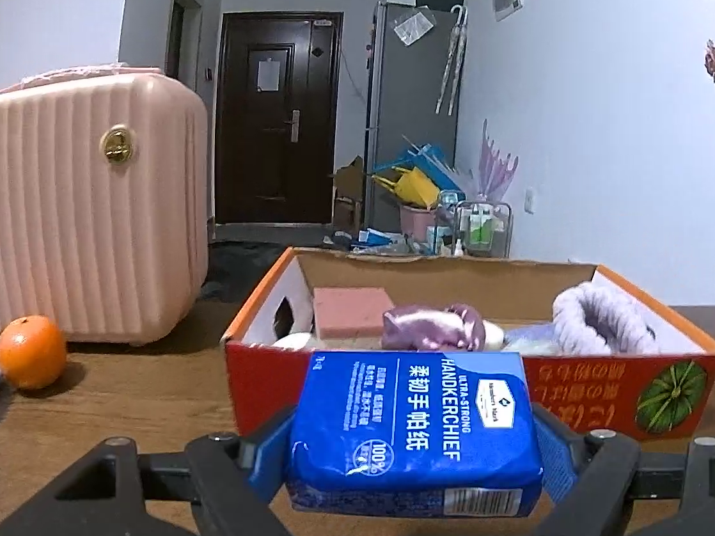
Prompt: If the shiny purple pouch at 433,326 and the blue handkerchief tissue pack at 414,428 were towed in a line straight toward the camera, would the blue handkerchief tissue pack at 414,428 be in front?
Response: yes

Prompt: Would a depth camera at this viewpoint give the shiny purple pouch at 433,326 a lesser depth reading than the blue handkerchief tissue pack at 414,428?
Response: no

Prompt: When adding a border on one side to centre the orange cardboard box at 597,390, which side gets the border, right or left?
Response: right

